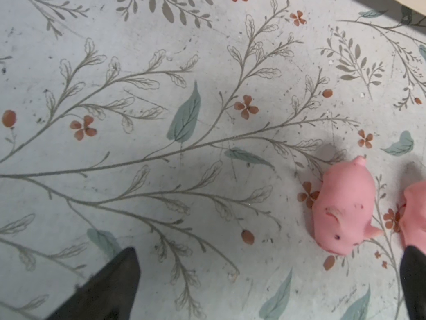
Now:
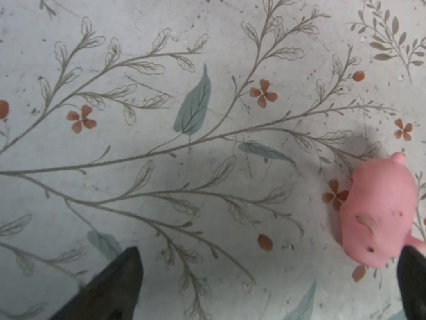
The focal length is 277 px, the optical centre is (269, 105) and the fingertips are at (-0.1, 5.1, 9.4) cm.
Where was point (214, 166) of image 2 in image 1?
[203, 169]
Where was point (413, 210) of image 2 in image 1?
[373, 205]
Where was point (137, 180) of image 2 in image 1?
[133, 182]
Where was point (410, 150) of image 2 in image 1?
[371, 156]
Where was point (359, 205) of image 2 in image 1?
[328, 200]
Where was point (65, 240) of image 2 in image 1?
[66, 237]
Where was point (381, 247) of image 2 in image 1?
[346, 234]
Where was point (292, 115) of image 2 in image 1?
[271, 126]
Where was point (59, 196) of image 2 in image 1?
[61, 197]
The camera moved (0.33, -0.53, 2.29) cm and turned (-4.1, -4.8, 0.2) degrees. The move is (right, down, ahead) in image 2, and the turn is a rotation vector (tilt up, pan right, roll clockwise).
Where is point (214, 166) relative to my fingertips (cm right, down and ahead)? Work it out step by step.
Same point in image 1: (203, 169)
Lens distortion: small
Without the rotation = (203, 169) rotated by (4.1, 4.8, -0.2) degrees = (228, 148)
Parallax in y = 148 - 166 = -18 px
Pixels from centre = 148 - 105 = 43 px
Depth = (focal length * move down - pixels from centre * move ahead) / parallax = (277 * (-0.53) - 43 * 2.29) / (-18) = (-146.81 - 98.47) / (-18) = -245.28 / (-18) = 13.6 cm
Right of the camera ≈ -2.7 cm
Down from the camera ≈ 2.8 cm
From the fingertips = (right, down, depth) - fingertips = (-2.7, 2.8, 13.6) - (-0.1, 5.1, 9.4) = (-2.6, -2.3, 4.2) cm
Is that point where the fingertips would close? no
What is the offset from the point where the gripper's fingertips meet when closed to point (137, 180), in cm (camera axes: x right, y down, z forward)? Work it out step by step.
Same point in image 1: (133, 182)
Lens distortion: small
Without the rotation = (133, 182) rotated by (4.1, 4.8, -0.2) degrees = (163, 159)
Parallax in x = 163 - 137 = 26 px
Pixels from centre = 163 - 269 = -106 px
Depth = (focal length * move right - pixels from centre * move ahead) / parallax = (277 * 0.33 - (-106) * 2.29) / 26 = (91.41 - (-242.74)) / 26 = 334.15 / 26 = 12.9 cm
Right of the camera ≈ -6.1 cm
Down from the camera ≈ 3.2 cm
From the fingertips = (right, down, depth) - fingertips = (-6.1, 3.2, 12.9) - (-0.1, 5.1, 9.4) = (-6.0, -1.9, 3.5) cm
Is that point where the fingertips would close? no
